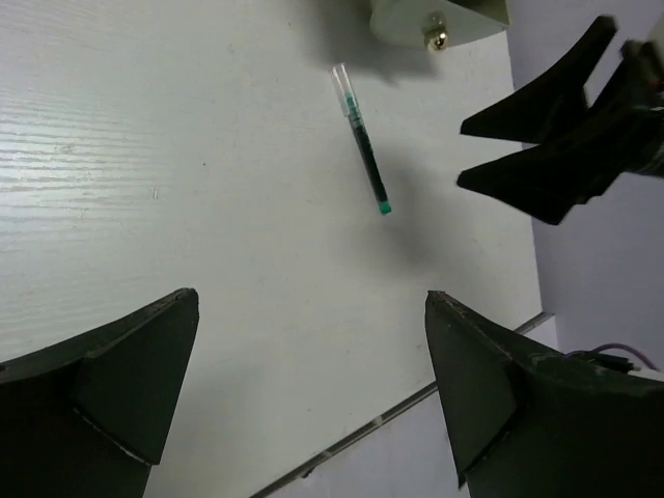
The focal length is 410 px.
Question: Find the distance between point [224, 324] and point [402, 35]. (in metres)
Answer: roughly 0.30 metres

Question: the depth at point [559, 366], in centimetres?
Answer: Close to 8 centimetres.

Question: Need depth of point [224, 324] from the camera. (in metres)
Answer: Estimated at 0.26 metres.

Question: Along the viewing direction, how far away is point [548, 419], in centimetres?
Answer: It's about 7 centimetres away.

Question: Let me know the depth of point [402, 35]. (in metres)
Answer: It's roughly 0.37 metres from the lens.

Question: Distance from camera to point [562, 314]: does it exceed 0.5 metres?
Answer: Yes.

